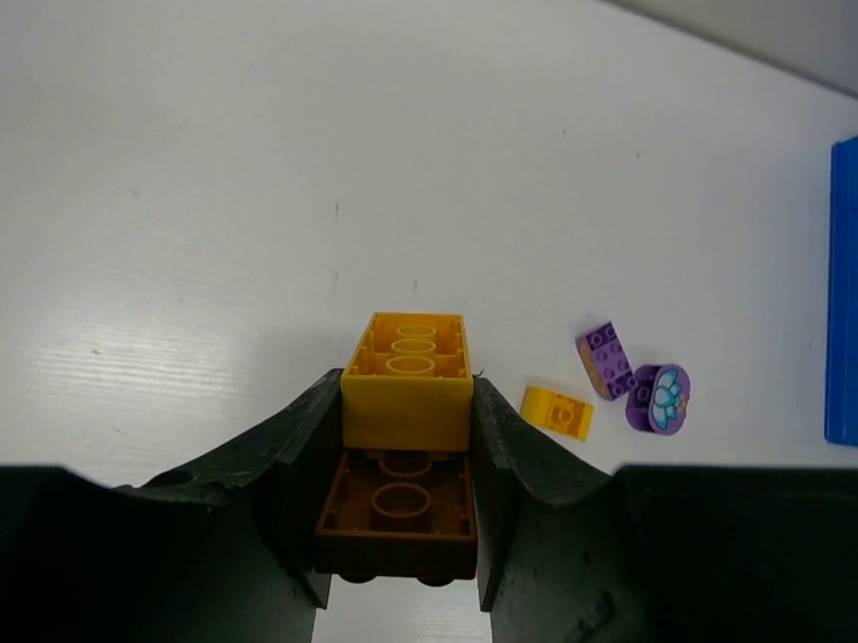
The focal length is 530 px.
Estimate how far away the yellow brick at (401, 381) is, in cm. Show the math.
Real size ≈ 3.1 cm
Edge pixels: (342, 381), (471, 383)
Size in pixels = √((471 − 342)² + (383 − 381)²) = 129 px
Distance = focal length × real size ÷ size in pixels = 530 × 3.1 ÷ 129 = 12.7 cm
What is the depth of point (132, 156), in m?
0.37
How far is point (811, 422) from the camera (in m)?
0.54
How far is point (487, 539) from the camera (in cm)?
9.3
